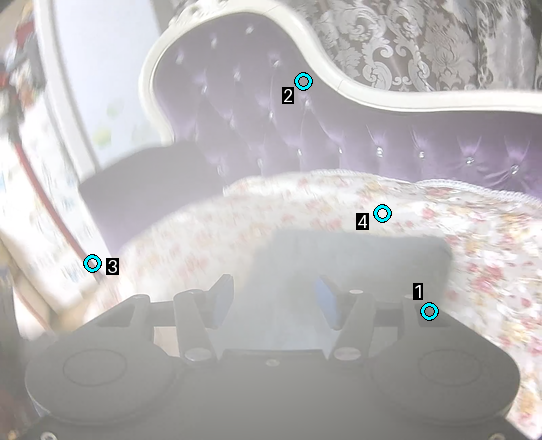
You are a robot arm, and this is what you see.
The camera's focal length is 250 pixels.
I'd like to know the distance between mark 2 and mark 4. Around 33.1 cm.
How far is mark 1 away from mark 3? Around 92.7 cm.
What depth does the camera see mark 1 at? Around 7.3 cm.
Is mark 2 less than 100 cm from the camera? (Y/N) Y.
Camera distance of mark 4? Around 34.7 cm.
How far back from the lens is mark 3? Around 69.2 cm.
